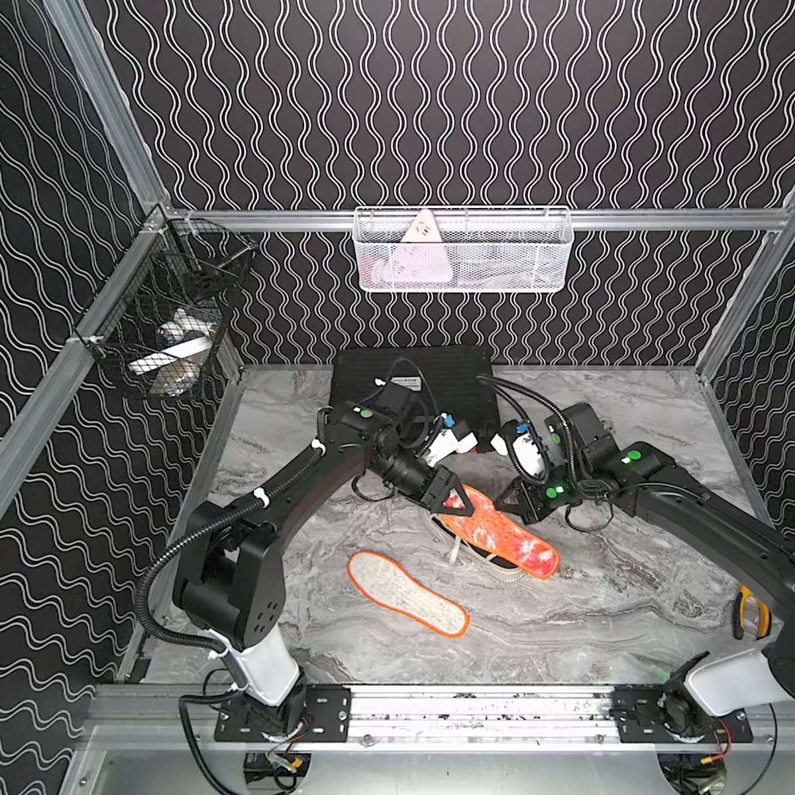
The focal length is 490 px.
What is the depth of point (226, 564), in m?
0.506
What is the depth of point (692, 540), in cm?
52.6
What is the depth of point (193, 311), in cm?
91.8
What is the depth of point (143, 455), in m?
0.905
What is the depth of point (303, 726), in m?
0.740
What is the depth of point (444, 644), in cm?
83.2
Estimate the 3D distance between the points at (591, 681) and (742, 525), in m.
0.440
